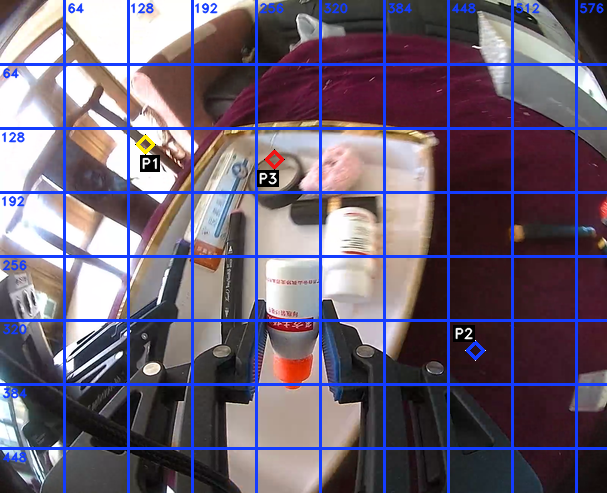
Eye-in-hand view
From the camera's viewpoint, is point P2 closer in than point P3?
Yes.
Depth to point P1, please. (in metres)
About 0.529 m.
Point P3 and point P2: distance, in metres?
About 0.246 m.
